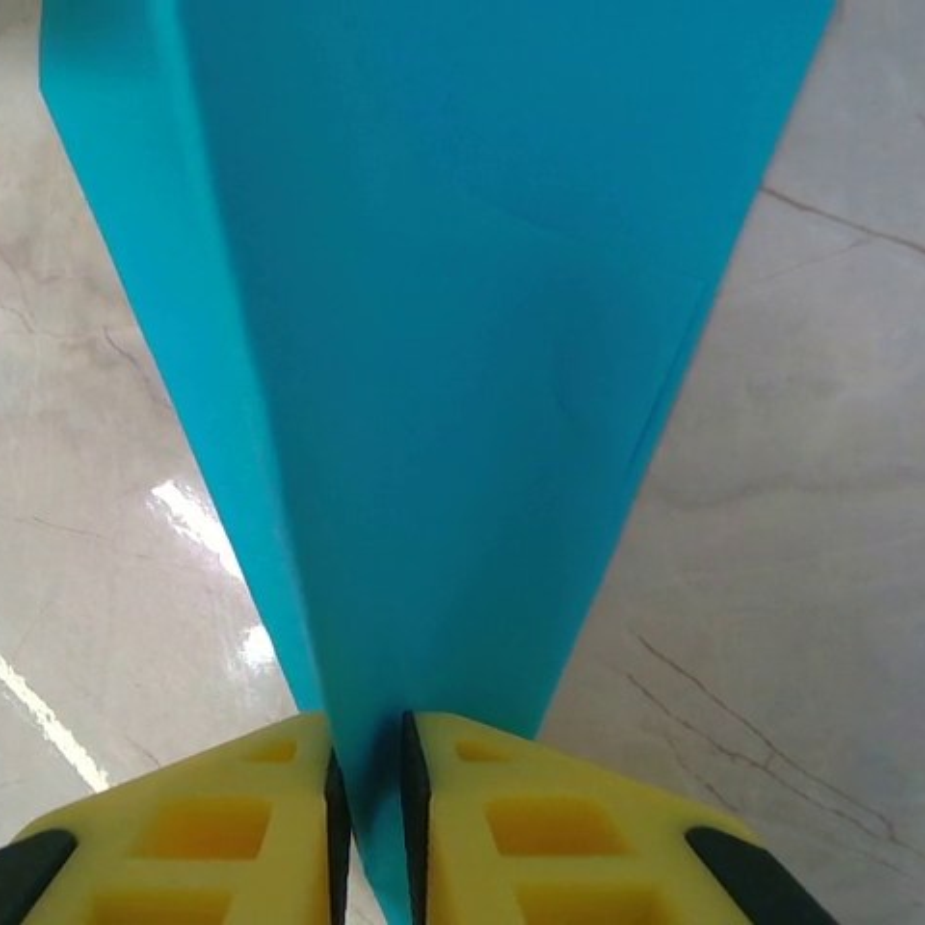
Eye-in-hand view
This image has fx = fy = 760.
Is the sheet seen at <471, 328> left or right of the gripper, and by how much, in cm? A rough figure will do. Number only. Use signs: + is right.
1
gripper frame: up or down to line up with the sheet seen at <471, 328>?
up
